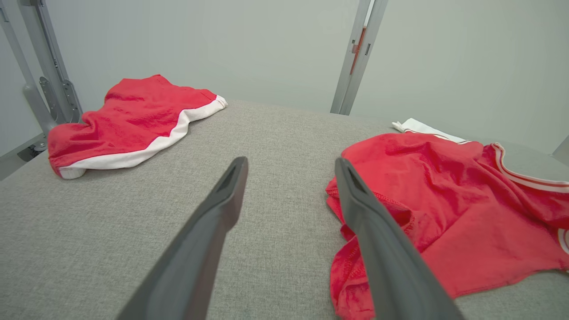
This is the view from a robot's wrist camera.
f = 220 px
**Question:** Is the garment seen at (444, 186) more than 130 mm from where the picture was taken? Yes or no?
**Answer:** Yes

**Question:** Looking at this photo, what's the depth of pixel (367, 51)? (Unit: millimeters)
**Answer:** 699 mm

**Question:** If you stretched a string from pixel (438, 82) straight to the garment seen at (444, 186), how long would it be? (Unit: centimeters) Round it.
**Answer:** 64 cm

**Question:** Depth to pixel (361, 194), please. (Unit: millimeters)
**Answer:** 81 mm

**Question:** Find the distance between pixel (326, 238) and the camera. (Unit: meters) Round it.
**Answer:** 0.22 m

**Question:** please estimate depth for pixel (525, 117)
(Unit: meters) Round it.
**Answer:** 0.81 m

